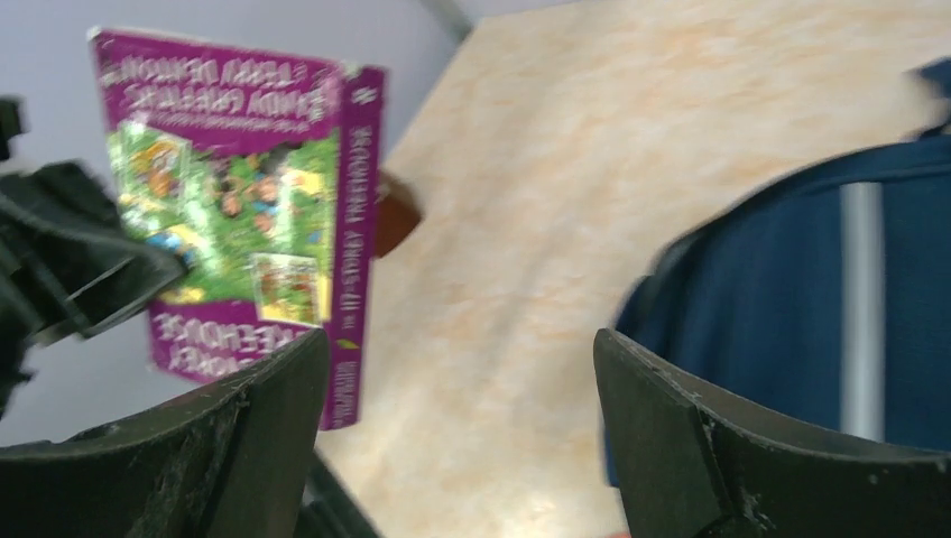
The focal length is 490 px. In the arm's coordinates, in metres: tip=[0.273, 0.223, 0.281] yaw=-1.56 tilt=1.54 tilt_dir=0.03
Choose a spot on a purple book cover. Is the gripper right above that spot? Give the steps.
Purple book cover: at (242, 128)
Going straight down, the gripper lands at: (695, 506)
Error right in the picture ≈ -0.093 m
Error up in the picture ≈ 0.120 m
Picture right, in the arm's axes = (cos(yaw), sin(yaw)) = (cos(-1.56), sin(-1.56)) = (0.011, -1.000)
Picture up, in the arm's axes = (-sin(yaw), cos(yaw)) = (1.000, 0.011)
Move = error right · picture right + error up · picture up = -0.093 · (0.011, -1.000) + 0.120 · (1.000, 0.011) = (0.119, 0.094) m
New position = tip + move = (0.273, 0.223) + (0.119, 0.094) = (0.392, 0.317) m
Distance to move = √(0.119² + 0.094²) = 0.152 m
Lined up (within 0.02 m)? 0.152 ≥ 0.02, so no
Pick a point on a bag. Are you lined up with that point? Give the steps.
Bag: at (797, 291)
Going straight down, the gripper lands at: (695, 506)
Error right in the picture ≈ 0.100 m
Error up in the picture ≈ 0.067 m
Picture right, in the arm's axes = (cos(yaw), sin(yaw)) = (cos(-1.56), sin(-1.56)) = (0.011, -1.000)
Picture up, in the arm's axes = (-sin(yaw), cos(yaw)) = (1.000, 0.011)
Move = error right · picture right + error up · picture up = 0.100 · (0.011, -1.000) + 0.067 · (1.000, 0.011) = (0.068, -0.099) m
New position = tip + move = (0.273, 0.223) + (0.068, -0.099) = (0.341, 0.124) m
Distance to move = √(0.068² + (-0.099)²) = 0.120 m
Lined up (within 0.02 m)? 0.120 ≥ 0.02, so no
